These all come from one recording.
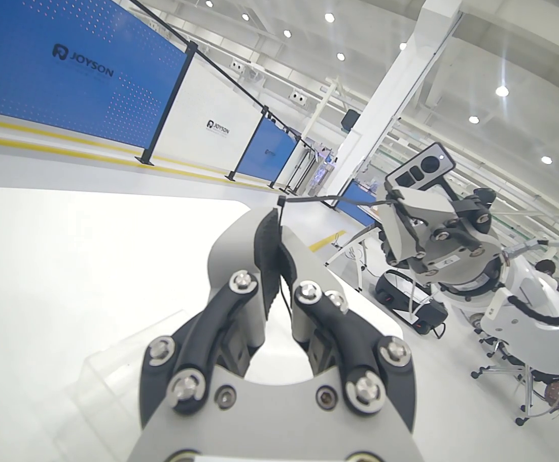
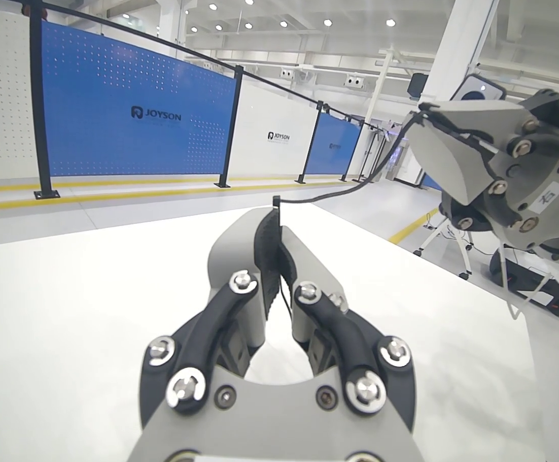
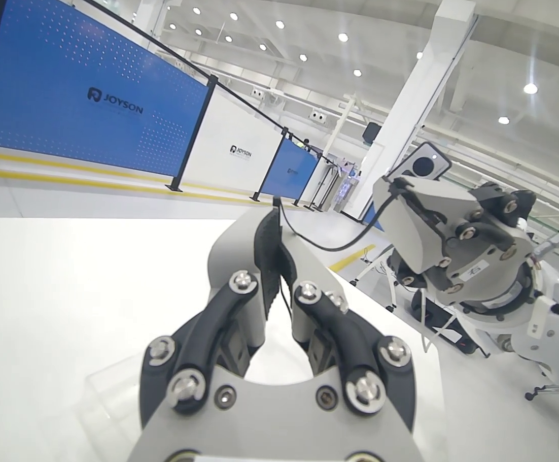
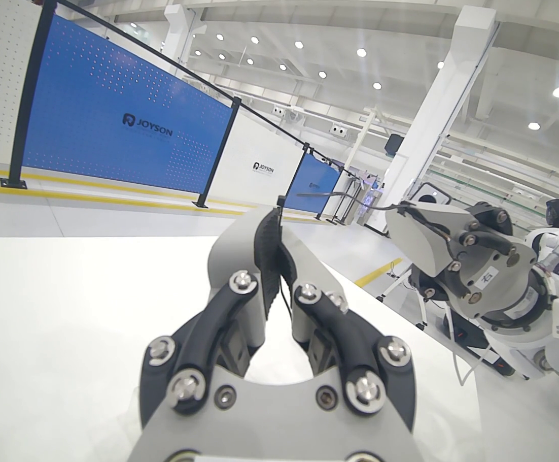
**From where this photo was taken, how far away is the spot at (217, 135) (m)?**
2.30

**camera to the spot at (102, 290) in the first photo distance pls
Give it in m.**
0.25

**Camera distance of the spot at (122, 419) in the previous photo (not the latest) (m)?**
0.18

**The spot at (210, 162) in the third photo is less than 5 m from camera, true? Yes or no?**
Yes.

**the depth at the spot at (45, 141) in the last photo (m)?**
1.44

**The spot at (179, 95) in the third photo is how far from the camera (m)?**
1.99

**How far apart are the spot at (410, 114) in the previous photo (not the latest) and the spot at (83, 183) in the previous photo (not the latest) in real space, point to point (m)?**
4.05

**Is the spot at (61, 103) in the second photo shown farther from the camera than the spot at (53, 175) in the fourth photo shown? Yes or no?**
No.

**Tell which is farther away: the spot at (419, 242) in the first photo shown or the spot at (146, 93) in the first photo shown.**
spot at (146, 93) in the first photo shown

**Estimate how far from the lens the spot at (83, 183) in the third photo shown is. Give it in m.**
1.82

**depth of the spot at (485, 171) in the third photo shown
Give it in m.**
4.92

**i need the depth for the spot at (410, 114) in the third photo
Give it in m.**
3.46

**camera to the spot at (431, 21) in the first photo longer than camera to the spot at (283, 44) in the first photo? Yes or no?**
No.

